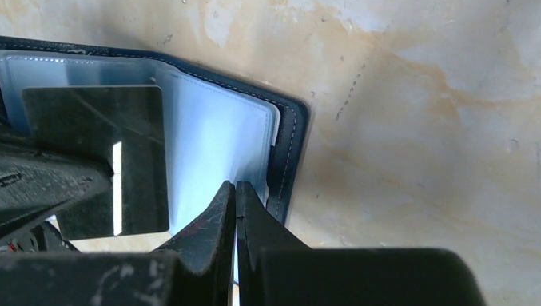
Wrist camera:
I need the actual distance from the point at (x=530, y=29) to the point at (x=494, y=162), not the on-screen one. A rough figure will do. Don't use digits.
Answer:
four centimetres
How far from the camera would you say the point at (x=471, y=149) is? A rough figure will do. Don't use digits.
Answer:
ten centimetres
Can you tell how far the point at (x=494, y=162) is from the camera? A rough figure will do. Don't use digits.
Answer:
ten centimetres
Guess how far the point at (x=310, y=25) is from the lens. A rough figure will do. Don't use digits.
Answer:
eleven centimetres
